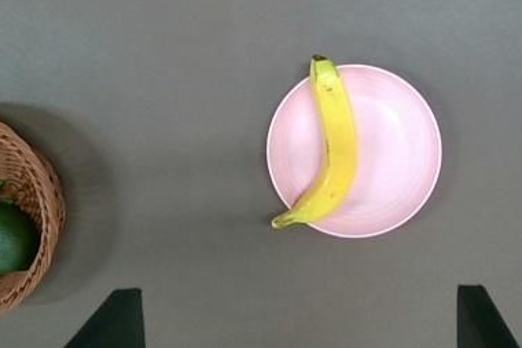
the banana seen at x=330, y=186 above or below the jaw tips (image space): Above.
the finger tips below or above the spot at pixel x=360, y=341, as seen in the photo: Above.
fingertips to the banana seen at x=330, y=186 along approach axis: 43 cm.
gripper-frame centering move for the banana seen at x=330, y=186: Right: 1 cm, down: 8 cm.
